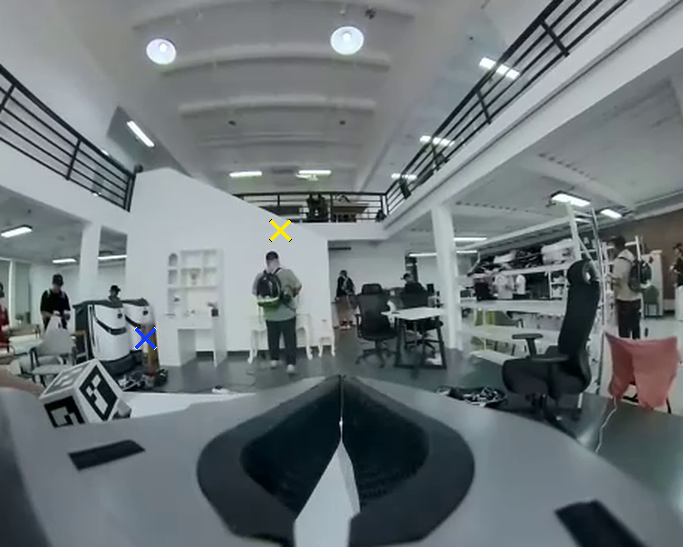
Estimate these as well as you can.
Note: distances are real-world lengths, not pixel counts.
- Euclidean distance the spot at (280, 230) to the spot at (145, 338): 2.75 m
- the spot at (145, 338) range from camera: 2.73 m
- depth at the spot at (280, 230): 3.77 m
